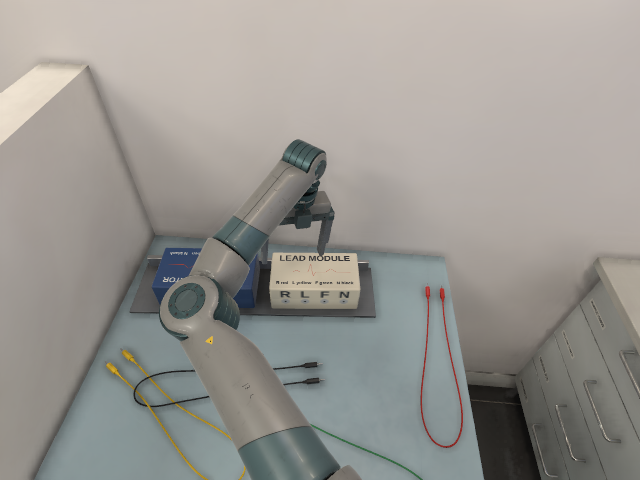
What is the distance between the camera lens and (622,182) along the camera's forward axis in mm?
937

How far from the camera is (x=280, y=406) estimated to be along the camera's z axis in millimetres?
504

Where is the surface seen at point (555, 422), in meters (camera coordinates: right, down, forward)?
(0.788, 0.611, 1.339)

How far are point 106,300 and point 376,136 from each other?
0.747 meters

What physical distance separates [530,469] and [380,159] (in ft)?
4.482

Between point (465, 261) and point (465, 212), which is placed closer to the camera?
point (465, 212)

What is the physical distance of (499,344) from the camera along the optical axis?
1502mm

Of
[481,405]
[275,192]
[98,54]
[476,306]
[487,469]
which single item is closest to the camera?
[275,192]

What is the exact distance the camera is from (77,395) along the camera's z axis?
0.863 m

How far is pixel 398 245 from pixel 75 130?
0.832 m

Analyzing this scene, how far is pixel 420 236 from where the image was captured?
111.8cm

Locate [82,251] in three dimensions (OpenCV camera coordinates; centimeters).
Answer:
(-50.8, 2.5, 85.5)

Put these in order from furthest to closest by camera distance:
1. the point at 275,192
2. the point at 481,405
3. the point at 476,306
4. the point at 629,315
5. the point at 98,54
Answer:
the point at 481,405, the point at 476,306, the point at 629,315, the point at 98,54, the point at 275,192

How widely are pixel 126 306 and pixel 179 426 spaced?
1.161ft

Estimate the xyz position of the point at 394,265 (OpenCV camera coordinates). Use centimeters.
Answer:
(21.2, 7.2, 113.6)

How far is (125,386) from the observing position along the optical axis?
0.879m

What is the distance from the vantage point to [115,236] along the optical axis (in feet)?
3.217

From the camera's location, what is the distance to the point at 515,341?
147.8 centimetres

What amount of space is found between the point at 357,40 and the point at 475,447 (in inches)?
32.94

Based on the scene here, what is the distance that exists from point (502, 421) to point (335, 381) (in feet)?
3.611

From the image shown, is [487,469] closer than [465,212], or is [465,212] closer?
[465,212]

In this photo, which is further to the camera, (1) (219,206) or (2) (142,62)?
(1) (219,206)

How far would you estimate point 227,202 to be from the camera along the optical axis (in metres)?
1.081
